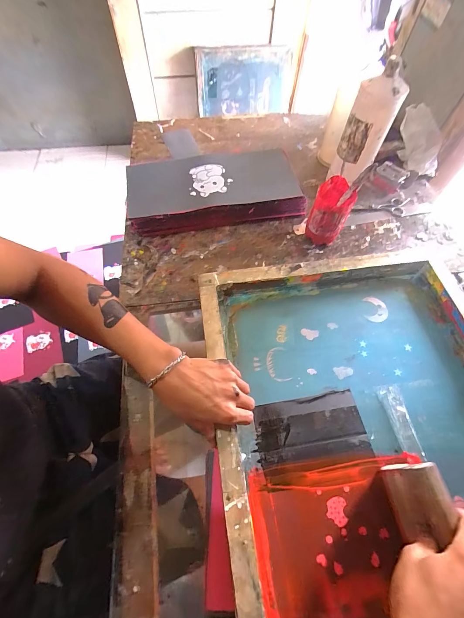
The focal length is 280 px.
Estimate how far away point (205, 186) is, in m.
0.570
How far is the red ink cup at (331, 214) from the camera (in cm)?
53.2
